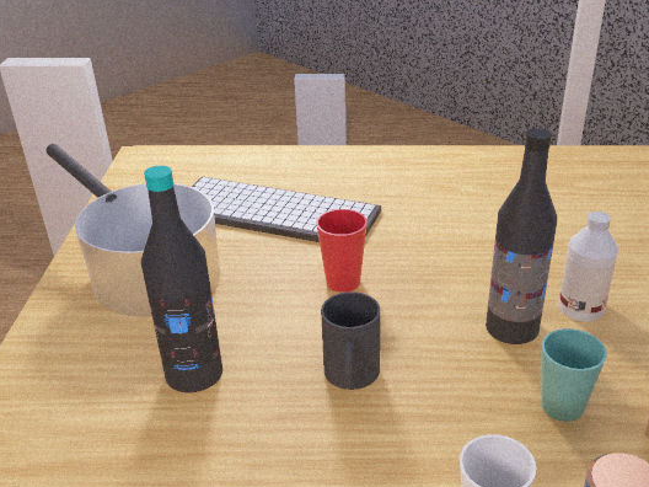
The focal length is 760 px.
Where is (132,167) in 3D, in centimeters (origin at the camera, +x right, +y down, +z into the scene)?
(-37.8, -14.8, 152.4)

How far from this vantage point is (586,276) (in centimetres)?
103.5

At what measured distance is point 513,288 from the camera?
991mm

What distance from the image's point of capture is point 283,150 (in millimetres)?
1568

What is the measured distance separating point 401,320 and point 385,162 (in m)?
0.496

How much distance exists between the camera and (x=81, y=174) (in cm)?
123.5

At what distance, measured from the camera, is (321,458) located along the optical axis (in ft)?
2.907

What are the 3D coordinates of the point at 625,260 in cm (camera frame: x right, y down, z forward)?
(48.4, 2.6, 120.0)

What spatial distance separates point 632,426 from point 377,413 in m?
0.312

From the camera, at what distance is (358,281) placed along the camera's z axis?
115.8cm

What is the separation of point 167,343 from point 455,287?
45.1 centimetres

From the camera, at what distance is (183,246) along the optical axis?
0.887 meters

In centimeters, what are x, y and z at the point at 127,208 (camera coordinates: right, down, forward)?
(-31.4, -5.5, 123.1)

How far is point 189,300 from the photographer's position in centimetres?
91.1

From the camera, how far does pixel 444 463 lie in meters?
0.871
